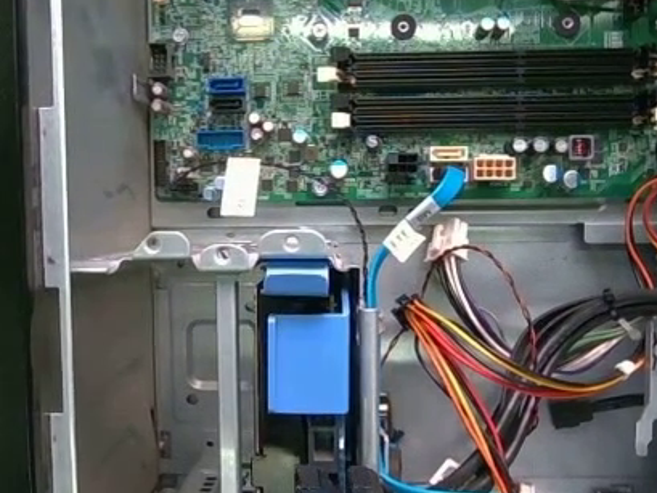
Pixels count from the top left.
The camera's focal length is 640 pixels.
**Camera-to-surface at column 21, row 259 range? Measure in millimetres. Roughly is fine.**
around 151 millimetres

**distance camera the surface at column 325, row 469
Measure in millimetres. Roughly is fine.**
around 173 millimetres

**In the actual world, the surface at column 325, row 469 is how far from the surface at column 431, row 424? Measure in millimetres. Roughly is fine.**
around 165 millimetres

**How far back from the lens is the surface at column 434, row 299? Measure in millimetres. Roughly is fine.**
around 317 millimetres

**How far into the scene is the surface at column 429, row 101, counting from the camera? Measure in millimetres. Roughly is fine.**
around 300 millimetres

**Not the pixel distance, the real one: how far is the surface at column 233, row 98 from the surface at column 289, row 134? Measure in millimetres. Roughly is fine.**
around 31 millimetres

